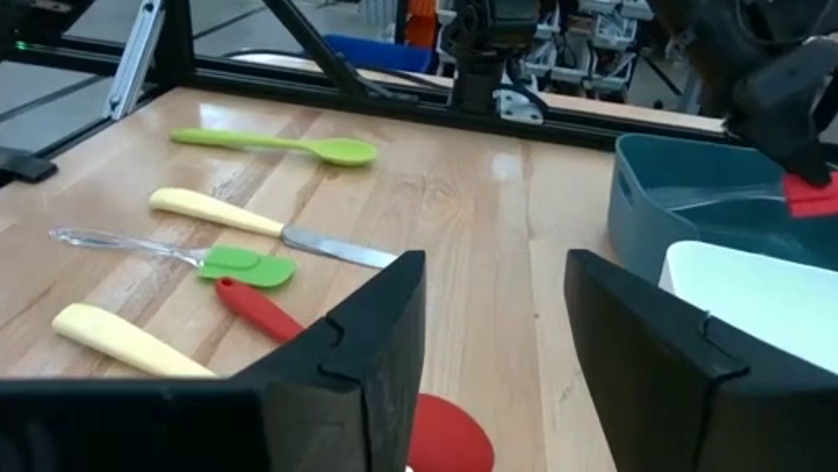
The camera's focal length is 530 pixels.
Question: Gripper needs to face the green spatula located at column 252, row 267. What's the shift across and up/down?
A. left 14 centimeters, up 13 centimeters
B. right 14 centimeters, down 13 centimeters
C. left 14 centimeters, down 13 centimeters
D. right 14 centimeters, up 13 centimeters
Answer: C. left 14 centimeters, down 13 centimeters

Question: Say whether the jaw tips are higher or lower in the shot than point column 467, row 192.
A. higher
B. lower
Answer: B. lower

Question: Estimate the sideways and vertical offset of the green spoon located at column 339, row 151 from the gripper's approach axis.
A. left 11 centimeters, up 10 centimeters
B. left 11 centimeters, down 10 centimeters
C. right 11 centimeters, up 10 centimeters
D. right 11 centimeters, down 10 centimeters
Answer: B. left 11 centimeters, down 10 centimeters

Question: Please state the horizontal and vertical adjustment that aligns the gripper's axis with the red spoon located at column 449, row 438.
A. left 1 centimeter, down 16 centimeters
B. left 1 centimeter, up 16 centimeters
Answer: A. left 1 centimeter, down 16 centimeters

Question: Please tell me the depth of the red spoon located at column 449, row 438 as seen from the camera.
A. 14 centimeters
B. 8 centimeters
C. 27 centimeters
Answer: C. 27 centimeters

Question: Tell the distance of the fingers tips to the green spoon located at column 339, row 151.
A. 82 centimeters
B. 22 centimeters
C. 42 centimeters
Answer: C. 42 centimeters

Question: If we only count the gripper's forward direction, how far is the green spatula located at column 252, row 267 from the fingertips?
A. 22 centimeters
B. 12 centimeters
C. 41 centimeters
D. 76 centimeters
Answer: A. 22 centimeters

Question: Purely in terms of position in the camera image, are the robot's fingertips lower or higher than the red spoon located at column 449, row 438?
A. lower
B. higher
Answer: B. higher

